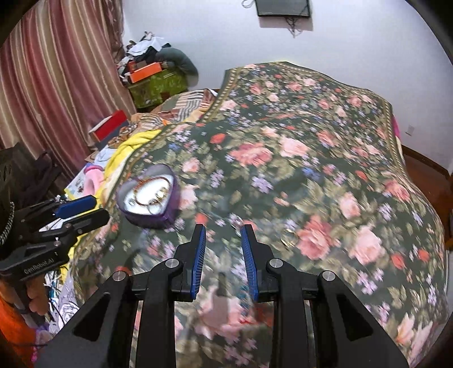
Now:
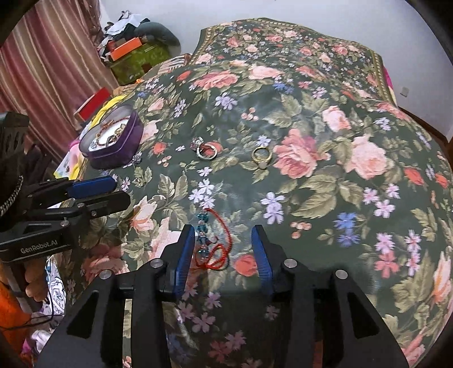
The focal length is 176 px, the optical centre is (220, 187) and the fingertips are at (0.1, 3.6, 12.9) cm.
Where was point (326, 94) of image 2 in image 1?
[345, 180]
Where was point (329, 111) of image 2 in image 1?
[345, 199]
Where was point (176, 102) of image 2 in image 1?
[213, 170]
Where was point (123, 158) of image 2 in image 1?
[165, 222]
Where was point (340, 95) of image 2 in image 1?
[356, 180]
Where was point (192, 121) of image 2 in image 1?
[229, 196]
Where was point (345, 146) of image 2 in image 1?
[352, 234]
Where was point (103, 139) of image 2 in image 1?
[141, 198]
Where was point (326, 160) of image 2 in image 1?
[337, 246]
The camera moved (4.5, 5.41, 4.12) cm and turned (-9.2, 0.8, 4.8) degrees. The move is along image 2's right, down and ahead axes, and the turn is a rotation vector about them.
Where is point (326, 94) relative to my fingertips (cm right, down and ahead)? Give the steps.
In image 1: (345, 180)
Lens distortion: too large to triangulate
Depth ≈ 15.9 cm
Right of the camera ≈ 12.6 cm
Down from the camera ≈ -11.1 cm
From the fingertips = (right, down, depth) - fingertips = (12.6, -11.1, 15.9) - (0.1, 3.6, 12.9) = (12.5, -14.7, 3.0) cm
Between the fingers? no
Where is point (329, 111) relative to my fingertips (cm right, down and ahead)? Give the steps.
In image 1: (345, 199)
Lens distortion: too large to triangulate
Depth ≈ 15.3 cm
Right of the camera ≈ 12.0 cm
Down from the camera ≈ -8.3 cm
From the fingertips = (right, down, depth) - fingertips = (12.0, -8.3, 15.3) - (0.1, 3.6, 12.9) = (11.9, -11.9, 2.4) cm
Between the fingers? no
